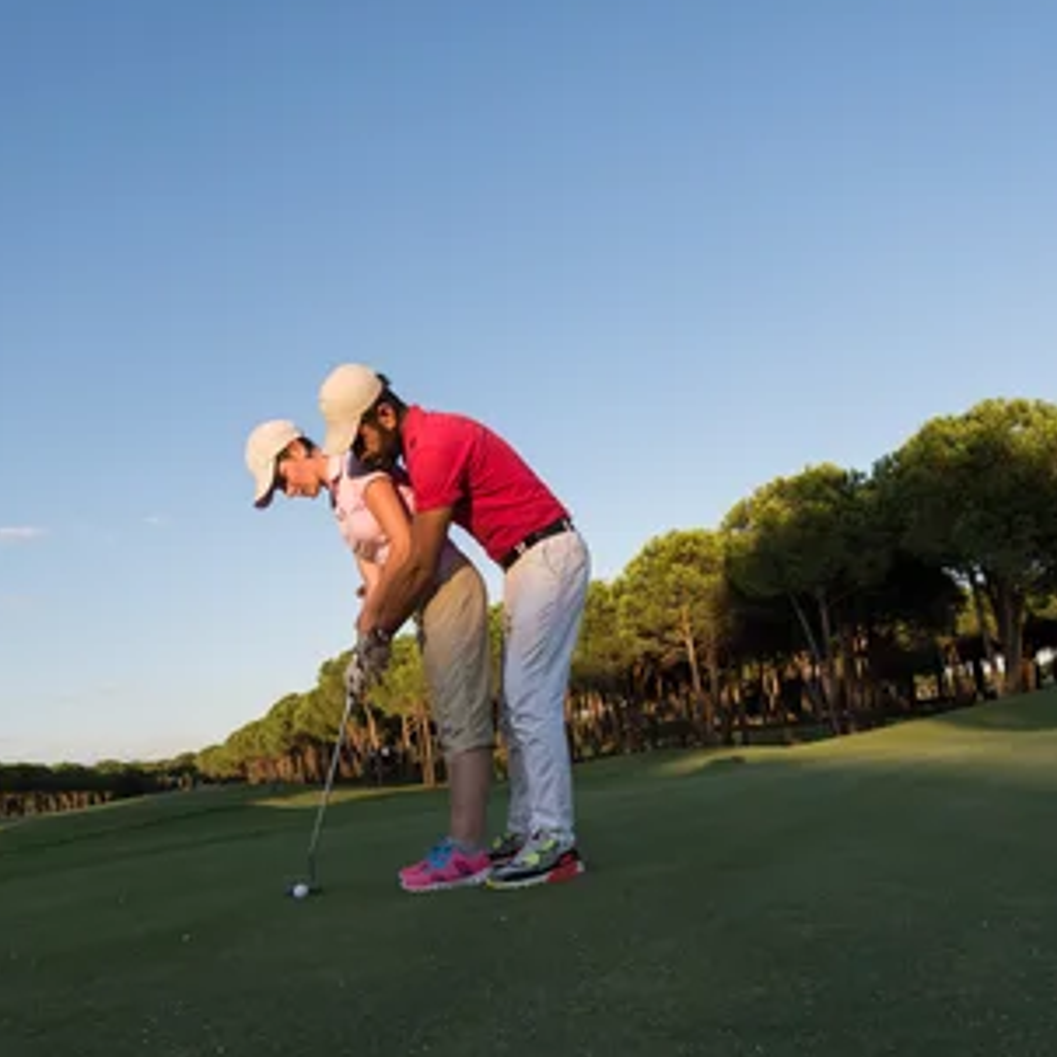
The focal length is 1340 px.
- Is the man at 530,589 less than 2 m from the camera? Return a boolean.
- false
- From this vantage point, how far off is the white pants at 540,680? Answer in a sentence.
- The white pants at 540,680 are at a depth of 4.09 m.
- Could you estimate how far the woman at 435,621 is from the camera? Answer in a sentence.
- The photo places the woman at 435,621 at a depth of 4.38 m.
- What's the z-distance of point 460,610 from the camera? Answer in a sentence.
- From the viewpoint of this photo, point 460,610 is 4.39 m away.
